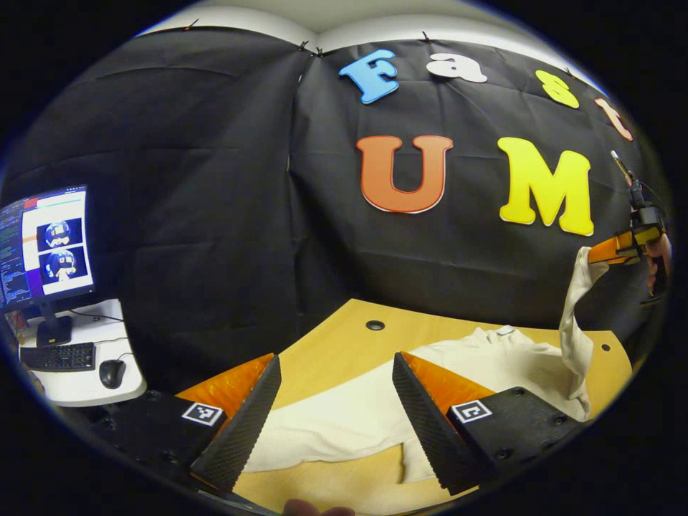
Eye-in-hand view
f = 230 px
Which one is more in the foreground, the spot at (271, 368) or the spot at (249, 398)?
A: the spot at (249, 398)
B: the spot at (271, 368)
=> A
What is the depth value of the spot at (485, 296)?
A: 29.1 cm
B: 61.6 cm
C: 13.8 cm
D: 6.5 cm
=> B
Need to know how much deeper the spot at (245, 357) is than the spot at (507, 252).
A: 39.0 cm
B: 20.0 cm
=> B
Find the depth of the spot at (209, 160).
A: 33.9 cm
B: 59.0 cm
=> B
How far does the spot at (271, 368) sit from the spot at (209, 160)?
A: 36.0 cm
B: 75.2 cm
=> B
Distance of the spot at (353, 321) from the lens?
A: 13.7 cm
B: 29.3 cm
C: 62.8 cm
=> C
